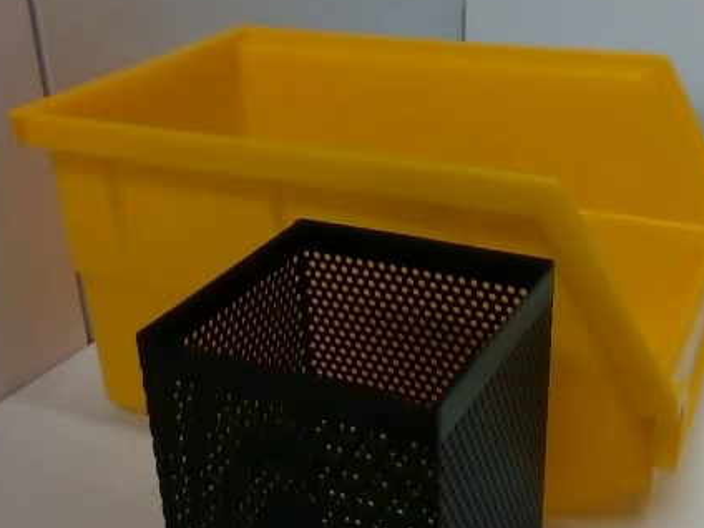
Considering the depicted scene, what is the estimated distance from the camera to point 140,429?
0.379 m

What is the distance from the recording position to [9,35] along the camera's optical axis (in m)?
0.375

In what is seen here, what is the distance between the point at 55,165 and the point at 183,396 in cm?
15.1

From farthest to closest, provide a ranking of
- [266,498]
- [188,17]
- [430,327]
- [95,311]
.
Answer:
[188,17] > [95,311] > [430,327] > [266,498]

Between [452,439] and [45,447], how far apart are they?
0.733 feet

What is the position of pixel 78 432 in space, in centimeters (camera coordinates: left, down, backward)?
(10.2, 6.3, -37.9)

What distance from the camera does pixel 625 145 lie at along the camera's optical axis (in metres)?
0.378

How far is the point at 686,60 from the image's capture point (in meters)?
0.687

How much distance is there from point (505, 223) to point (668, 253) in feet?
0.449

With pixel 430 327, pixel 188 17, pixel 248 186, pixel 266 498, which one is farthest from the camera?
pixel 188 17

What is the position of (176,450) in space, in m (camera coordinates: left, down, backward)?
(0.038, 0.041, -0.222)

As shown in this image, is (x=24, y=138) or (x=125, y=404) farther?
(x=125, y=404)

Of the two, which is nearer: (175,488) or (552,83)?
(175,488)

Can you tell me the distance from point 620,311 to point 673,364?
3.7 centimetres

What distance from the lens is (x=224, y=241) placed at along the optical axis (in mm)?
321

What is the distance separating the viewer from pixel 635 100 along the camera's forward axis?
0.370m

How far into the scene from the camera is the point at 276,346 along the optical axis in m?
0.266

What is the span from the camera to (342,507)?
20.6 centimetres

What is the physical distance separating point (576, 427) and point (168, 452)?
126mm

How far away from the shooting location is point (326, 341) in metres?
0.280

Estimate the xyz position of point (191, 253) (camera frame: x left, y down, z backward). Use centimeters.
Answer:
(5.2, -0.3, -33.0)

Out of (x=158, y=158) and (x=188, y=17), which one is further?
(x=188, y=17)

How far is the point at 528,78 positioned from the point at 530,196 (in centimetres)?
13.7
